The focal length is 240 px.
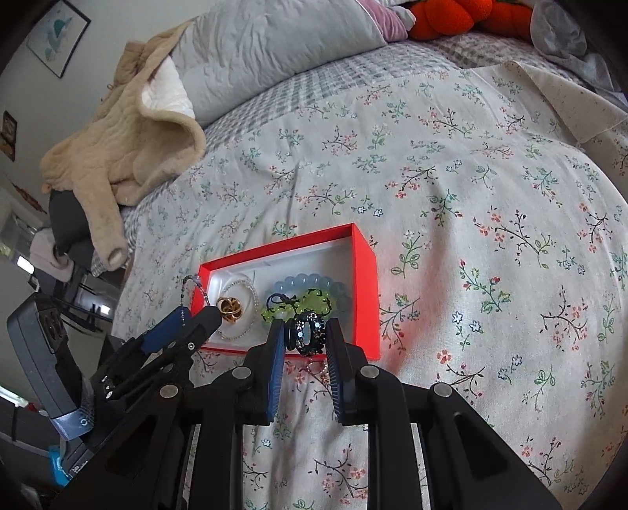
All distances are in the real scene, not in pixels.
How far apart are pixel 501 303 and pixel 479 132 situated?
0.24 metres

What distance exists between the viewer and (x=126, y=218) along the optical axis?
2.603ft

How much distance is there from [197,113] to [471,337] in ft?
2.70

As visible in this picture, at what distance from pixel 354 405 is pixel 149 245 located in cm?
67.9

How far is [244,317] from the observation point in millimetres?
217

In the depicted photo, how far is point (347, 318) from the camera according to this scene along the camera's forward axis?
157 mm

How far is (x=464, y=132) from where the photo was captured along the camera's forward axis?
0.24 m

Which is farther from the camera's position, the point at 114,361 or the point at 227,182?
the point at 227,182

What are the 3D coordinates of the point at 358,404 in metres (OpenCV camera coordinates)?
(0.017, 0.045, 0.068)

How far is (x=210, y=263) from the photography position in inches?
9.76

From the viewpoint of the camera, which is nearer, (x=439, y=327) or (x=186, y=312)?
(x=439, y=327)

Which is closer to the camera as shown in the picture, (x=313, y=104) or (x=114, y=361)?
(x=114, y=361)

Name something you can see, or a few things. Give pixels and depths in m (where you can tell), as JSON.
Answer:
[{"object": "red box", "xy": [367, 283], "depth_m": 0.172}, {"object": "beige quilted jacket", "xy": [117, 156], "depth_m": 0.694}, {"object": "black beaded ring", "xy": [306, 333]}]

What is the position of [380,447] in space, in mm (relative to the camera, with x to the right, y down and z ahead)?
(18, 45, 45)

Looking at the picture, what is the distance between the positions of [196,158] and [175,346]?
45.9cm

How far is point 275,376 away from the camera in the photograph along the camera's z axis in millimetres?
81

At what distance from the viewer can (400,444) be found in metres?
0.04

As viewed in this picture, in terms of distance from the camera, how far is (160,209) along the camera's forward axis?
0.54 m
